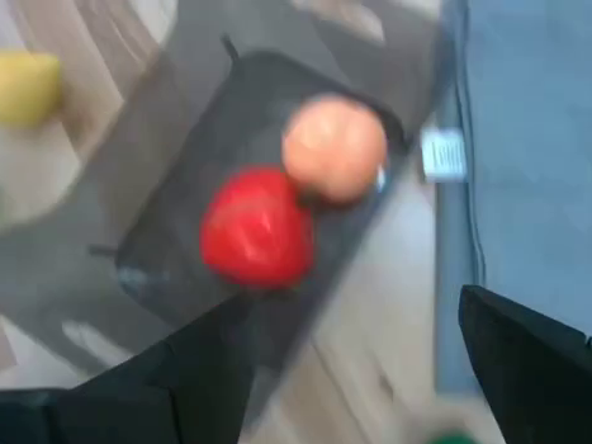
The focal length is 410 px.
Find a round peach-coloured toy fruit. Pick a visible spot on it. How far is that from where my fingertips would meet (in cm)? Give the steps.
Where the fingertips would meet: at (362, 300), depth ≈ 10.9 cm
Round peach-coloured toy fruit: at (334, 141), depth ≈ 19.7 cm
Forward = object depth − fingertip depth = 19.7 − 10.9 = 8.8 cm
Right of the fingertips ≈ -0.5 cm
Down from the fingertips ≈ -6.1 cm
Total distance = √(forward² + right² + down²) = √(8.8² + (-0.5)² + (-6.1)²) = 10.7 cm
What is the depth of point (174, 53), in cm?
26.8
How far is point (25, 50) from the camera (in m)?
0.28
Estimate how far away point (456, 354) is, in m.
0.22
